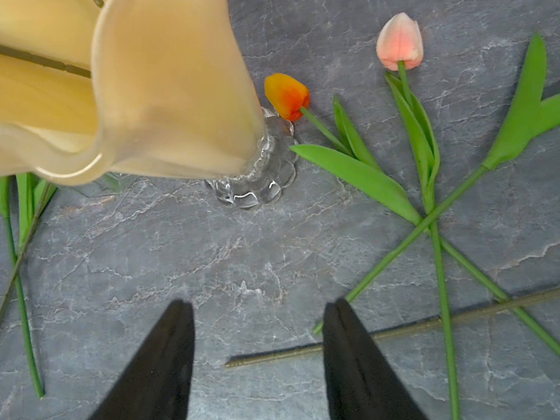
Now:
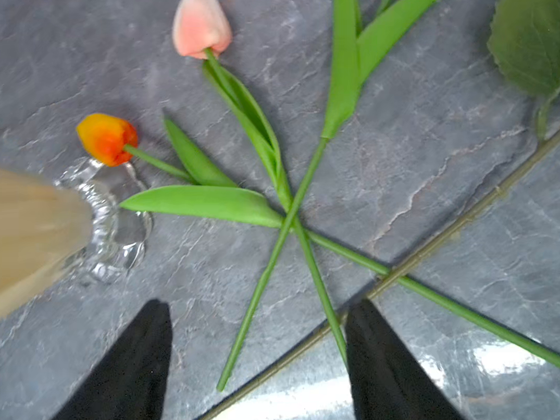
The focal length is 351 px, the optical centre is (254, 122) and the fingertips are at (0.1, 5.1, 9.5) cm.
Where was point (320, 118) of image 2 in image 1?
[479, 152]
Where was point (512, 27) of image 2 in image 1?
out of view
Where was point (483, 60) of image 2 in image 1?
out of view
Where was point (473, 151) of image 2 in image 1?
out of view
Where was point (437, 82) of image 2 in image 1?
out of view
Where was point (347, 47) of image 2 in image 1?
[528, 105]
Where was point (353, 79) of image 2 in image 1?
[527, 132]
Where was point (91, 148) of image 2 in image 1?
[275, 98]
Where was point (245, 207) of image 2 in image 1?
[392, 195]
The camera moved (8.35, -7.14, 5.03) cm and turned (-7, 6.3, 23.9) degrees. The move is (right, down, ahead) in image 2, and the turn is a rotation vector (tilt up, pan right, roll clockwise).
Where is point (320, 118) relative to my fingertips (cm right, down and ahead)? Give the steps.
In image 1: (479, 152)
Lens distortion: small
Without the rotation = (479, 152) rotated by (7, -6.3, -23.9) degrees = (416, 28)
Parallax in x = 416 − 320 = 96 px
Pixels from centre = 416 − 254 = 162 px
Depth = (focal length × move right − pixels from centre × move ahead) ÷ parallax = (351 × 8.35 − 162 × 5.03) ÷ 96 = (2930.85 − 814.86) ÷ 96 = 2115.99 ÷ 96 = 22.0 cm
Right of the camera = (x − centre x) × depth ÷ focal length = (320 − 254) × 22.0 ÷ 351 = 4.1 cm
Down from the camera = (y − centre y) × depth ÷ focal length = (118 − 122) × 22.0 ÷ 351 = -0.3 cm
From the fingertips = (right, down, depth) − fingertips = (4.1, -0.3, 22.0) − (0.1, 5.1, 9.5) = (4.0, -5.4, 12.5) cm
Would the fingertips close on that exact spot? no
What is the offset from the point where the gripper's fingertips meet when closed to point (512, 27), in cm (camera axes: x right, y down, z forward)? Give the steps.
In image 1: out of view, so can't triangulate
Depth ≈ 17.6 cm
Right of the camera ≈ 13.0 cm
Down from the camera ≈ -4.4 cm
From the fingertips = (right, down, depth) − fingertips = (13.0, -4.4, 17.6) − (0.1, 5.1, 9.5) = (12.9, -9.5, 8.1) cm
Would the fingertips close on that exact spot? no
